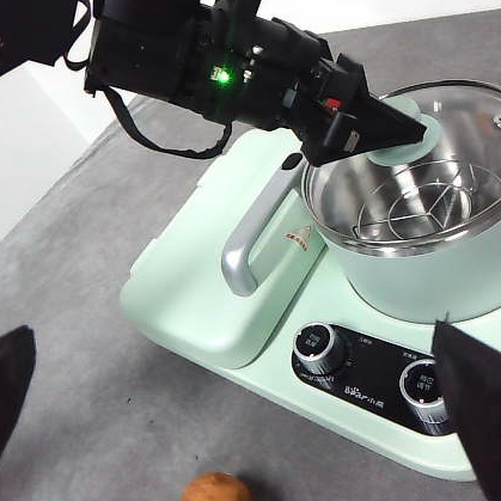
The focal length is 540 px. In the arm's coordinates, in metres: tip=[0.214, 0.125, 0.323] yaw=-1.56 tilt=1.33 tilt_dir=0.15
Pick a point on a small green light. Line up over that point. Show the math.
Small green light: pixel (221, 75)
Going straight down, the gripper lands: below the image
Offset right in the image ≈ -0.017 m
Offset up in the image ≈ 0.206 m
Image right, in the arm's axes = (cos(yaw), sin(yaw)) = (cos(-1.56), sin(-1.56)) = (0.011, -1.000)
Image up, in the arm's axes = (-sin(yaw), cos(yaw)) = (1.000, 0.011)
Move = offset right × image right + offset up × image up = -0.017 × (0.011, -1.000) + 0.206 × (1.000, 0.011) = (0.206, 0.019) m
New position = tip + move = (0.214, 0.125) + (0.206, 0.019) = (0.420, 0.144) m
Length of the move = √(0.206² + 0.019²) = 0.207 m
Lined up to begin with (within 0.02 m)? 0.207 ≥ 0.02, so no
